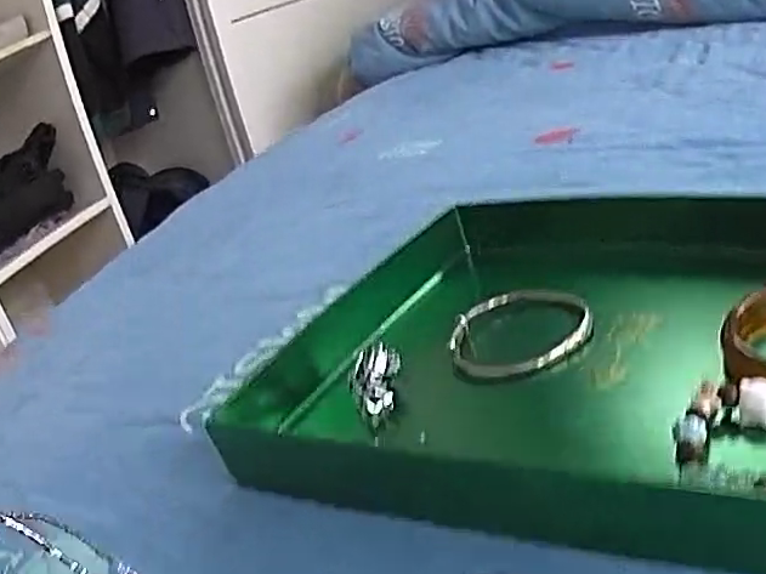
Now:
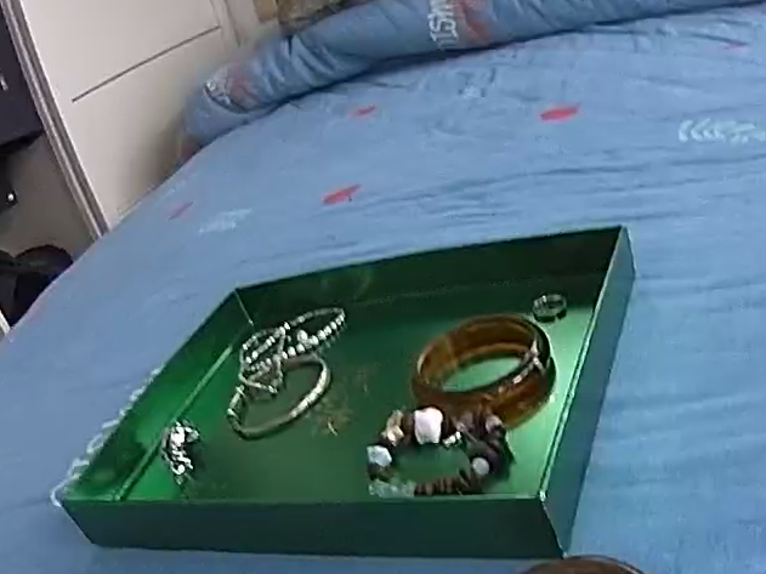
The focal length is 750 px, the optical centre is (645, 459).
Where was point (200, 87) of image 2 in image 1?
[371, 26]
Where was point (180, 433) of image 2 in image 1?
[379, 360]
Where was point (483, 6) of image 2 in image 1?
out of view
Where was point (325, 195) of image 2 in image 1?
[536, 135]
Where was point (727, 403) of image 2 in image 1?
out of view
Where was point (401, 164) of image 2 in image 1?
[625, 115]
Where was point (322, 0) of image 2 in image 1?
out of view
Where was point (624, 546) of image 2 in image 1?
out of view
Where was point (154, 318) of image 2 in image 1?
[326, 236]
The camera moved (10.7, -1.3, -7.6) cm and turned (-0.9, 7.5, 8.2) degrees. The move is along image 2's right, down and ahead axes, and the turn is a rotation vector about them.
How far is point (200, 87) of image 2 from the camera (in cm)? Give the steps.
Match in image 1: (371, 26)
Lens distortion: too large to triangulate
Depth ~ 122.1 cm
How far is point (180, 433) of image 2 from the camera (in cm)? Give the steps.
Match in image 1: (379, 360)
Lens distortion: too large to triangulate
Depth ~ 37.7 cm
